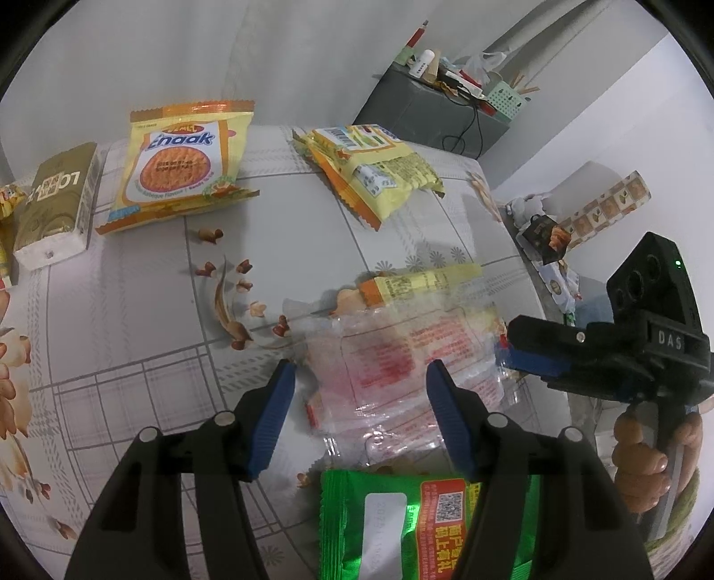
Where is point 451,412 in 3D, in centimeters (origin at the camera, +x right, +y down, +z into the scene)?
(3.2, 3.8, 8.5)

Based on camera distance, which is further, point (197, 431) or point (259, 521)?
point (259, 521)

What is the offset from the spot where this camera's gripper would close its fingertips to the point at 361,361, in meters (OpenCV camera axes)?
(0.002, -0.004, 0.006)

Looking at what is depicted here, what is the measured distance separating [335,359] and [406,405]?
0.04 metres

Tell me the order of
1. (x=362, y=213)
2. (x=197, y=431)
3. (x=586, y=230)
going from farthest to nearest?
(x=586, y=230)
(x=362, y=213)
(x=197, y=431)

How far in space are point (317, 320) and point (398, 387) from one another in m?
0.05

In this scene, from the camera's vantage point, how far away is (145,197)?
109 millimetres

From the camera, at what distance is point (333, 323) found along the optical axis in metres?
0.14

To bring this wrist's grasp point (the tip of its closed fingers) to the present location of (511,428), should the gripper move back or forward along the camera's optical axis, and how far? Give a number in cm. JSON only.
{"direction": "back", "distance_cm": 6.3}

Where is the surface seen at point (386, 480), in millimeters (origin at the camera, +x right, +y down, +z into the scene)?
(13, 82, 106)

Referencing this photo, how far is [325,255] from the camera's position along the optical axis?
16.1 cm

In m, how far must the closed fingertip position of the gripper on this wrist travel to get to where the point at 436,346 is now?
0.05

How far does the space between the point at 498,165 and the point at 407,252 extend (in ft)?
3.92

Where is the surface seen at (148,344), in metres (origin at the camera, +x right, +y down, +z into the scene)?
(-0.100, 0.021, 0.103)

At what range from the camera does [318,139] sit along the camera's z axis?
172mm

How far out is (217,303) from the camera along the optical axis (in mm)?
125

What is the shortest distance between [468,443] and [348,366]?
7.6 centimetres

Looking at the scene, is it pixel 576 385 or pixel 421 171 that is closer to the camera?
pixel 576 385

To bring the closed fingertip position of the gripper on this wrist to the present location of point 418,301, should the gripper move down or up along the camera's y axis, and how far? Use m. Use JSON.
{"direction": "up", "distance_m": 0.034}

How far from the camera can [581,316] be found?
1142 mm

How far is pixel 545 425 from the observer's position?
18.3cm

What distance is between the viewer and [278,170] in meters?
0.17

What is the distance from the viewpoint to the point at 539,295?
112.7cm

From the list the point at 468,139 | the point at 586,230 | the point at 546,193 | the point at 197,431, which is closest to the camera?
the point at 197,431

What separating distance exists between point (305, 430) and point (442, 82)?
964mm

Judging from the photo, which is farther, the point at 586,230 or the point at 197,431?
the point at 586,230

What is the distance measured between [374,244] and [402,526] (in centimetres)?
16.4
